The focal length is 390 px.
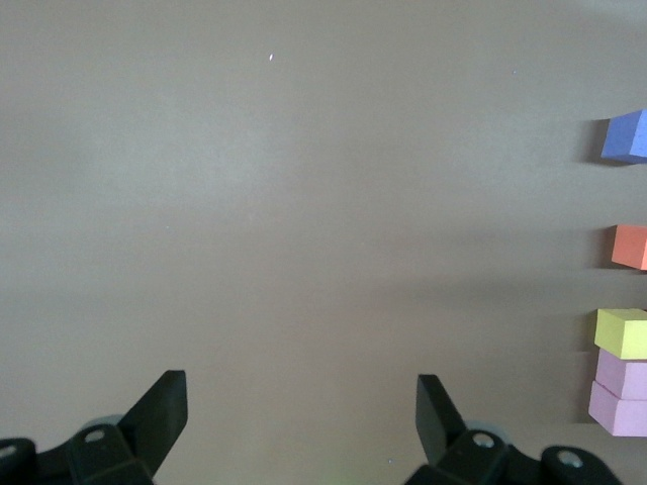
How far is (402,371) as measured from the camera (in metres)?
0.647

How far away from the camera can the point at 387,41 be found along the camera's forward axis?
0.573 metres

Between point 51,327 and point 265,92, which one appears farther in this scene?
point 51,327

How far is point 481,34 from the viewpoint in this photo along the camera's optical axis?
0.569 metres

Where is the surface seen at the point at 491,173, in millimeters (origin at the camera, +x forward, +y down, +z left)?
(598, -113, -253)

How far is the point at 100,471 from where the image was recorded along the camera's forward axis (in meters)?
0.088

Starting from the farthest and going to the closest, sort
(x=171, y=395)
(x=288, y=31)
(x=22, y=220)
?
1. (x=22, y=220)
2. (x=288, y=31)
3. (x=171, y=395)

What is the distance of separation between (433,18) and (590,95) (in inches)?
10.30

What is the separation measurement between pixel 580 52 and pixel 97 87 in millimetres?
723

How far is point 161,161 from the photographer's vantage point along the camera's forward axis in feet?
1.984

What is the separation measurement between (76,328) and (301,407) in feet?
1.309

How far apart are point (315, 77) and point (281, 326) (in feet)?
1.287

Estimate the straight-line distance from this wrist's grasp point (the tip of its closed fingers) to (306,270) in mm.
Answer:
462

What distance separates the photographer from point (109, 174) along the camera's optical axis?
60.9 centimetres

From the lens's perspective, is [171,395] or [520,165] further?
[520,165]

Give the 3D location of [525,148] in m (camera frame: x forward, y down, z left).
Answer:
(0.591, -0.150, -0.302)

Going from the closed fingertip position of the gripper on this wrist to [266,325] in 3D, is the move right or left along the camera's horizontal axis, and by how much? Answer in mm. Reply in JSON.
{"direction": "left", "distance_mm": 88}

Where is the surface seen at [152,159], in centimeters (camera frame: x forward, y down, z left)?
(60.4, -13.6, 27.1)

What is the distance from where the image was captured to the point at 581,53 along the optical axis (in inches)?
22.45

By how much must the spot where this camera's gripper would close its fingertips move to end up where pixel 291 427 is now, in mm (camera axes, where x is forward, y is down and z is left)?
(502, 247, 49)

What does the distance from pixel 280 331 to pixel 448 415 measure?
21.28 inches

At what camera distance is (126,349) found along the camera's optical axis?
2.136ft

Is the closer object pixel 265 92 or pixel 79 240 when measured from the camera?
pixel 265 92

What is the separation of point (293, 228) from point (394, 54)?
0.301 metres

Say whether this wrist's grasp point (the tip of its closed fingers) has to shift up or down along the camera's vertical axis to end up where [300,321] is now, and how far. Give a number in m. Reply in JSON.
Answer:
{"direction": "down", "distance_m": 0.060}

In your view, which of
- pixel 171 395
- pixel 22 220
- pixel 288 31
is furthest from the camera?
pixel 22 220

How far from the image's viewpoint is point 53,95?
23.36 inches
